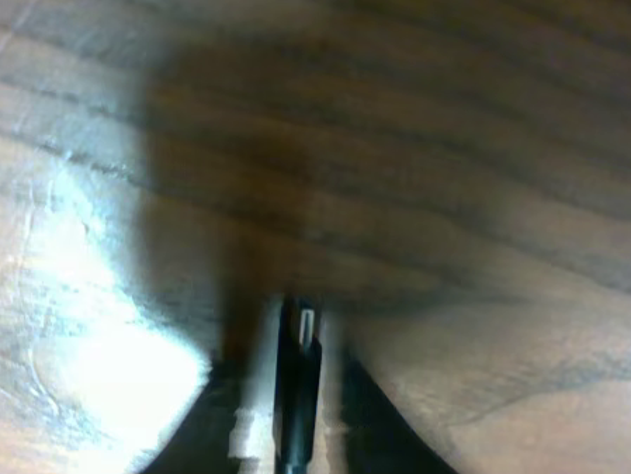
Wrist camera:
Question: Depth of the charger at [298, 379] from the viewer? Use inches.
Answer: 3 inches

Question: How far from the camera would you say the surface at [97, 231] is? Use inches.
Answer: 3 inches

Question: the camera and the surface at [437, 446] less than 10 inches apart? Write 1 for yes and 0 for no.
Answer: 1

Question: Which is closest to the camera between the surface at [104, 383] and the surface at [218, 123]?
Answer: the surface at [218, 123]

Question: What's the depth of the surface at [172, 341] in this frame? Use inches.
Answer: 4 inches

